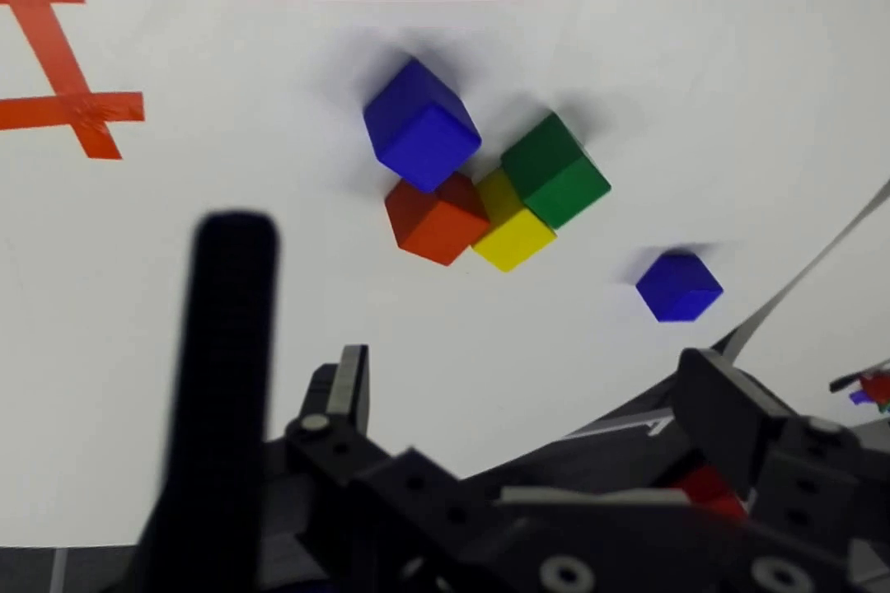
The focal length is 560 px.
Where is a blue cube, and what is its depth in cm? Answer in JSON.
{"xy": [422, 127], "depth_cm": 32.4}
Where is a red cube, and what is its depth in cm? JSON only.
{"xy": [437, 221], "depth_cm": 38.6}
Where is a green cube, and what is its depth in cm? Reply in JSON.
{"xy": [555, 172], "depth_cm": 38.2}
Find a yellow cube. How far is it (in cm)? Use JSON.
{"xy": [510, 235], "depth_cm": 41.5}
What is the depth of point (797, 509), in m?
0.086
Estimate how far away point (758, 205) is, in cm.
54.9
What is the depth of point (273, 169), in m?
0.382
